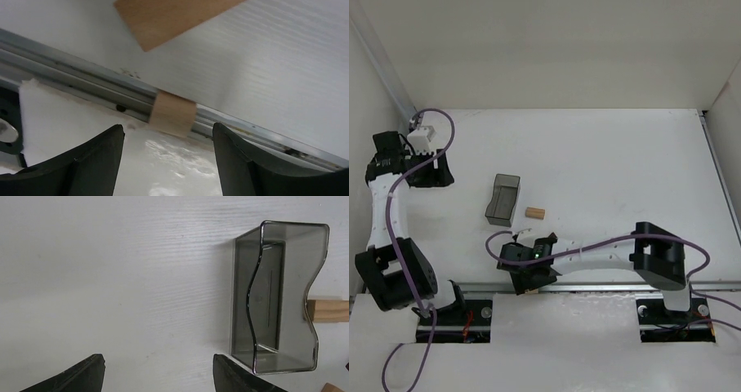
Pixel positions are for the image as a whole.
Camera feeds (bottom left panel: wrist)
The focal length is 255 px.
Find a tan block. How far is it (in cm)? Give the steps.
Pixel: (328, 310)
Edges: (329, 299), (329, 322)
Size in pixels = 322 - 299 = 23 px
True size: about 3.1 cm
Depth = focal length * true size / size in pixels = 255 * 3.1 / 23 = 34.4 cm
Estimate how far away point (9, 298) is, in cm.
27.2
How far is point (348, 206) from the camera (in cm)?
33.5
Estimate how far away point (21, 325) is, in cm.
27.8
